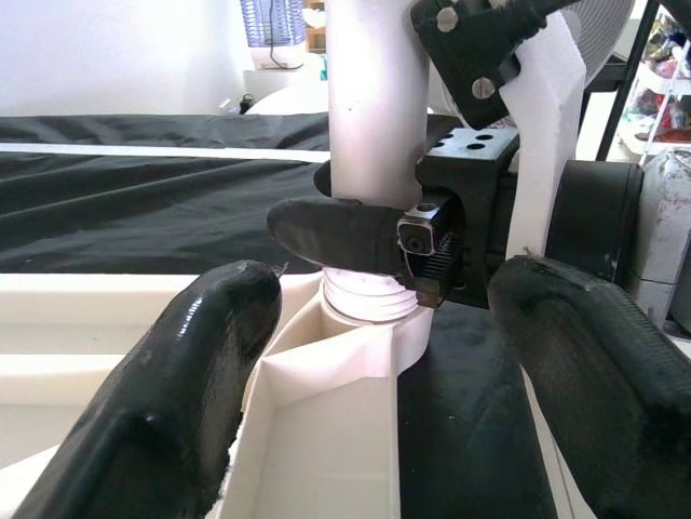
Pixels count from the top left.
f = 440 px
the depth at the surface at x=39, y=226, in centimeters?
Approximately 35.2 centimeters
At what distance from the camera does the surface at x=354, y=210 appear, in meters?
Approximately 0.150 meters
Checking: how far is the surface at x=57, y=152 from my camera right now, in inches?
Approximately 19.7 inches
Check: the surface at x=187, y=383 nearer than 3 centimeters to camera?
Nope
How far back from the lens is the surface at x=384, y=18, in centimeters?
Approximately 12.9 centimeters
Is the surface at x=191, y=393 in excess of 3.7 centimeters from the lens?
Yep
